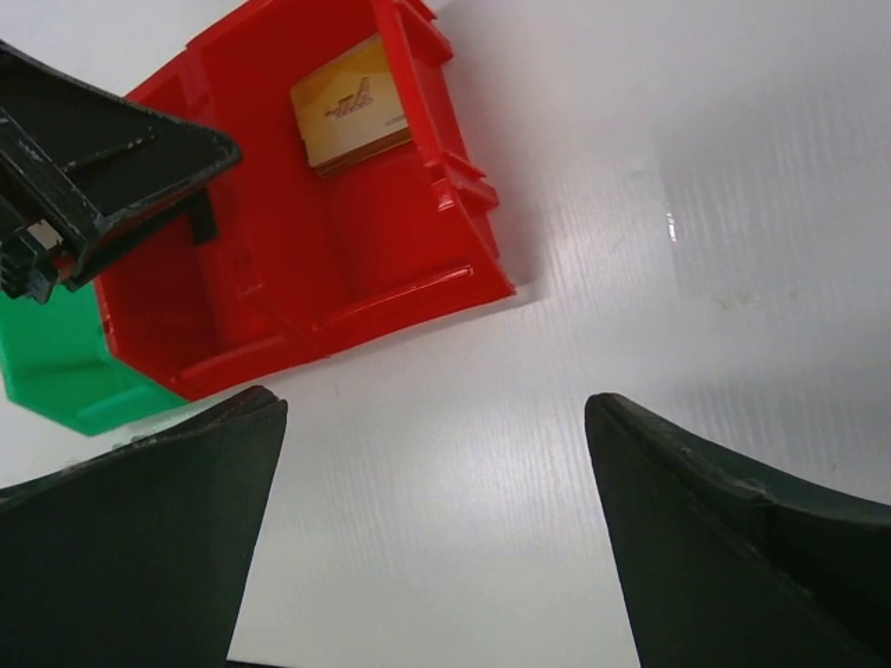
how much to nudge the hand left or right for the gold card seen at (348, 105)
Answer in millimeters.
From here, 57 millimeters to the left.
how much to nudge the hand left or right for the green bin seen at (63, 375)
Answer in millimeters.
From here, 282 millimeters to the left.
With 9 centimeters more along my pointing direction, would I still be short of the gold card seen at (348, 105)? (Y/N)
Y.
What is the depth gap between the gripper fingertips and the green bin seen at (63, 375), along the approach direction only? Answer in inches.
Still 5.8 inches.
